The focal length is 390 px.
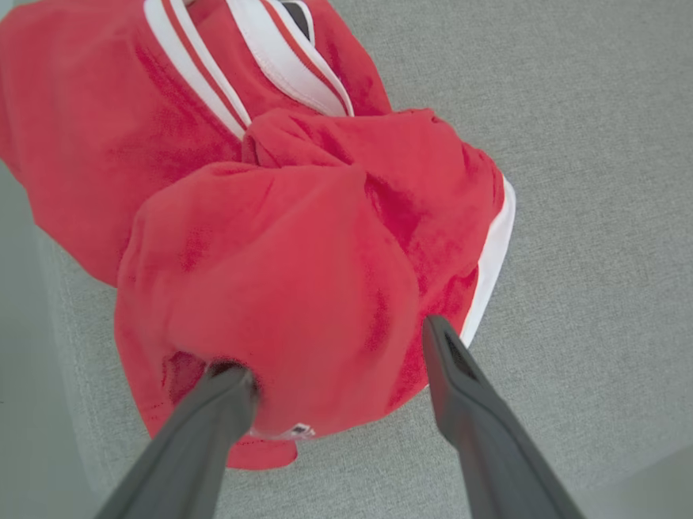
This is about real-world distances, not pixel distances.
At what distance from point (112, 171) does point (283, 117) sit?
2.43 inches

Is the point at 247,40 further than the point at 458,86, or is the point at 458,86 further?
the point at 458,86

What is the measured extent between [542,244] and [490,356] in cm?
7.8

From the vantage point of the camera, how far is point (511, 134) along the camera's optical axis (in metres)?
0.253

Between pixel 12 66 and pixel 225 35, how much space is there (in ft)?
0.260

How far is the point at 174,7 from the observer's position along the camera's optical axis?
5.28 inches

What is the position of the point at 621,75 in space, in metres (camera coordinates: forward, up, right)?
(0.277, 0.130, 0.194)

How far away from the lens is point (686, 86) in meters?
0.284

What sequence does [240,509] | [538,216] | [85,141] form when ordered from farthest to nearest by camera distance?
[538,216], [240,509], [85,141]

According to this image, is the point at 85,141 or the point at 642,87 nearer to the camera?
the point at 85,141

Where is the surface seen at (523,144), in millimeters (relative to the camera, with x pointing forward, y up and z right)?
(252, 73, 113)

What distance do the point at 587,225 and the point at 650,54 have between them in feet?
0.509

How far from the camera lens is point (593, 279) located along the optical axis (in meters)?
0.235

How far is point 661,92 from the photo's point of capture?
27.8cm

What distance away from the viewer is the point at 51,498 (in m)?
0.427

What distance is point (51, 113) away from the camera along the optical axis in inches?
5.54

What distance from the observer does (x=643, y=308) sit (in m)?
0.235

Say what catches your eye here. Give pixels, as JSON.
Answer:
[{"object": "clothing", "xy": [289, 260]}]
